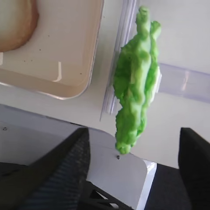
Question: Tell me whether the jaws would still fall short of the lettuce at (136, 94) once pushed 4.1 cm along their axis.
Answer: no

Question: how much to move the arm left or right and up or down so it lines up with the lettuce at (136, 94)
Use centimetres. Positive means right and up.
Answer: 0.2, 2.2

